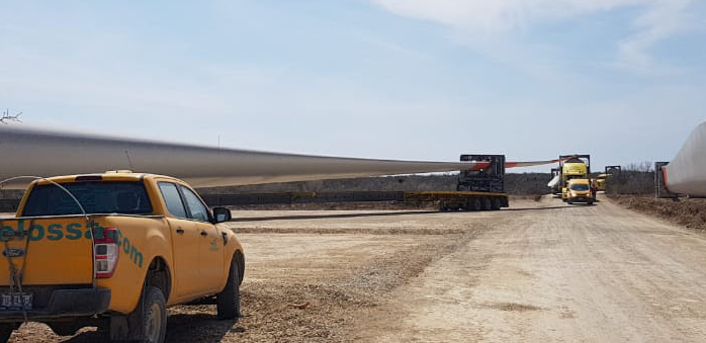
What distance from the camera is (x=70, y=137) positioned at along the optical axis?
33.6 m

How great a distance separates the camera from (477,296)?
12877 mm

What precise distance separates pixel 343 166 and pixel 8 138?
2070 cm

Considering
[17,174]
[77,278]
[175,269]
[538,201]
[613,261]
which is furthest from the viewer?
[538,201]

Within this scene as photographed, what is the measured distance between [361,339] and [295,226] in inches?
1038

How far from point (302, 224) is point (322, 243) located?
11.8 metres

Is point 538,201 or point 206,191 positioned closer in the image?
point 206,191

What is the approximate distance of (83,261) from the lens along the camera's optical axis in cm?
726

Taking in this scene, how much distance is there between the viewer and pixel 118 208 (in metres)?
8.71

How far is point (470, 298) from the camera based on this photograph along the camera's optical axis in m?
12.6

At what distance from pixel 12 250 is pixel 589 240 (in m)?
20.8

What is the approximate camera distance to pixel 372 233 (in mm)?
30614

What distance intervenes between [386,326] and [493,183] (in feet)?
156

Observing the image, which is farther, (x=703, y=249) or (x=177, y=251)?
(x=703, y=249)

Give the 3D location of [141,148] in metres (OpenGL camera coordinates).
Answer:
(-9.62, 1.05, -37.06)

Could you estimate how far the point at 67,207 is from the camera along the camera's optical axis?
28.5 ft

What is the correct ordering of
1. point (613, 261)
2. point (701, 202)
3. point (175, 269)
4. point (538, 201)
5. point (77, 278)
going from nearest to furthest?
1. point (77, 278)
2. point (175, 269)
3. point (613, 261)
4. point (701, 202)
5. point (538, 201)

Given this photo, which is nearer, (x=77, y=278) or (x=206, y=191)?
(x=77, y=278)

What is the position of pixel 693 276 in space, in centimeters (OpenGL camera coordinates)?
(618, -191, -1548)

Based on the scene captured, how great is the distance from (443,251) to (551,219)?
19.8m

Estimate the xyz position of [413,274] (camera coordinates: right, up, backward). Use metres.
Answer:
(1.17, -2.02, -16.35)

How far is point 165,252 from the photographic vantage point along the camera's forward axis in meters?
8.30

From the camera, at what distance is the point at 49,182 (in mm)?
8611
